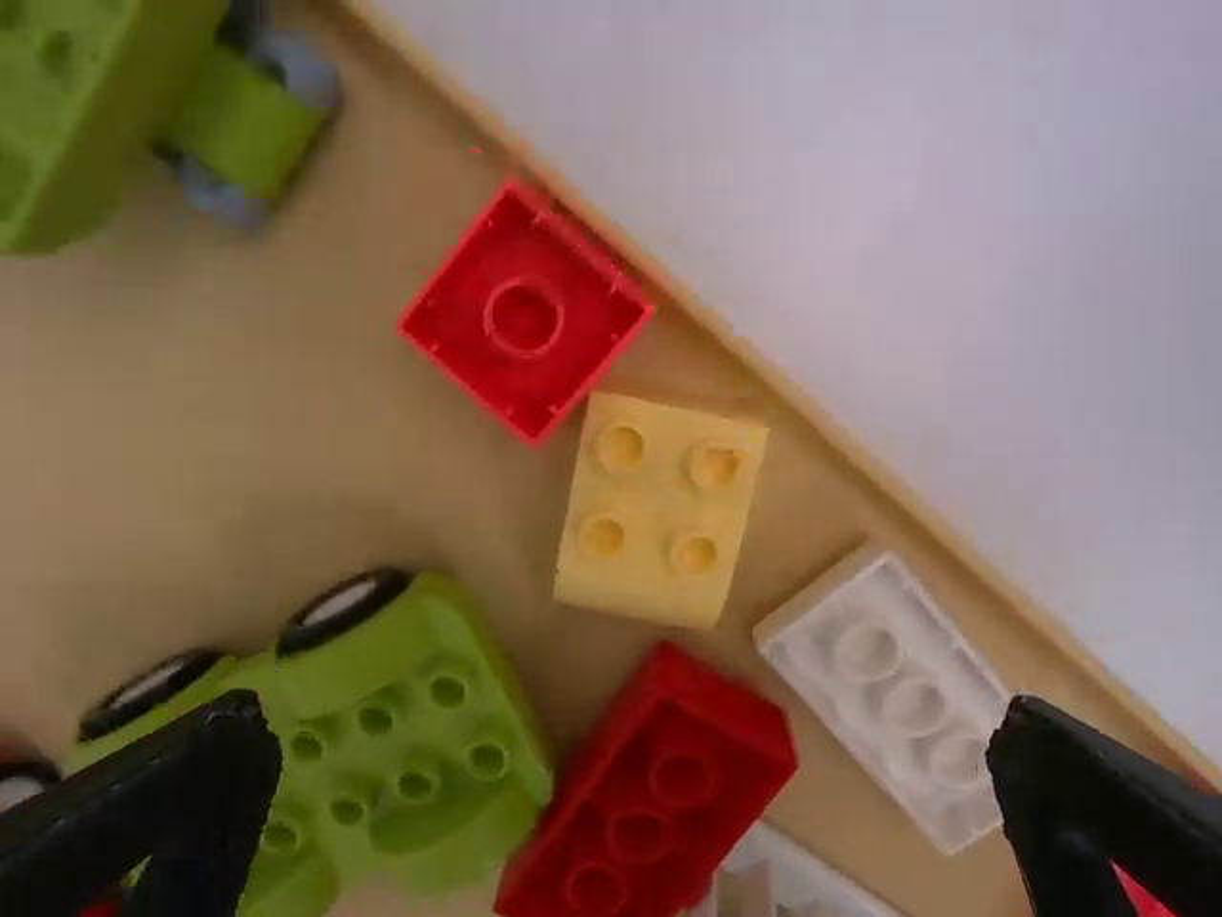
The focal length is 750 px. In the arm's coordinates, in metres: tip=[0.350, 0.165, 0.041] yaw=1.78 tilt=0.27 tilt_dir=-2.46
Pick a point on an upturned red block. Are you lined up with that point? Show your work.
Upturned red block: at (527, 314)
Spot straight below the gripper: (660, 601)
Error right in the picture ≈ -0.022 m
Error up in the picture ≈ 0.052 m
Picture right, in the arm's axes = (cos(yaw), sin(yaw)) = (cos(1.78), sin(1.78)) = (-0.208, 0.978)
Picture up, in the arm's axes = (-sin(yaw), cos(yaw)) = (-0.978, -0.208)
Move = error right × picture right + error up × picture up = -0.022 × (-0.208, 0.978) + 0.052 × (-0.978, -0.208) = (-0.046, -0.032) m
Target = tip + move = (0.350, 0.165) + (-0.046, -0.032) = (0.304, 0.133) m
Distance to move = √((-0.046)² + (-0.032)²) = 0.056 m
Lined up (within 0.02 m)? 0.056 ≥ 0.02, so no
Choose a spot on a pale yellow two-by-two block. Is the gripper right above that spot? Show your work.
Pale yellow two-by-two block: at (659, 509)
Spot straight below the gripper: (660, 601)
Error right in the picture ≈ 0.000 m
Error up in the picture ≈ 0.018 m
Picture right, in the arm's axes = (cos(yaw), sin(yaw)) = (cos(1.78), sin(1.78)) = (-0.208, 0.978)
Picture up, in the arm's axes = (-sin(yaw), cos(yaw)) = (-0.978, -0.208)
Move = error right × picture right + error up × picture up = 0.000 × (-0.208, 0.978) + 0.018 × (-0.978, -0.208) = (-0.018, -0.004) m
Target = tip + move = (0.350, 0.165) + (-0.018, -0.004) = (0.332, 0.161) m
Distance to move = √((-0.018)² + (-0.004)²) = 0.018 m
Lined up (within 0.02 m)? 0.018 < 0.02, so yes
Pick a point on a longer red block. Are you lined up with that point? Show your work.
Longer red block: at (659, 789)
Spot straight below the gripper: (660, 601)
Error right in the picture ≈ 0.000 m
Error up in the picture ≈ -0.039 m
Picture right, in the arm's axes = (cos(yaw), sin(yaw)) = (cos(1.78), sin(1.78)) = (-0.208, 0.978)
Picture up, in the arm's axes = (-sin(yaw), cos(yaw)) = (-0.978, -0.208)
Move = error right × picture right + error up × picture up = 0.000 × (-0.208, 0.978) + (-0.039) × (-0.978, -0.208) = (0.038, 0.008) m
Target = tip + move = (0.350, 0.165) + (0.038, 0.008) = (0.388, 0.173) m
Distance to move = √(0.038² + 0.008²) = 0.039 m
Lined up (within 0.02 m)? 0.039 ≥ 0.02, so no
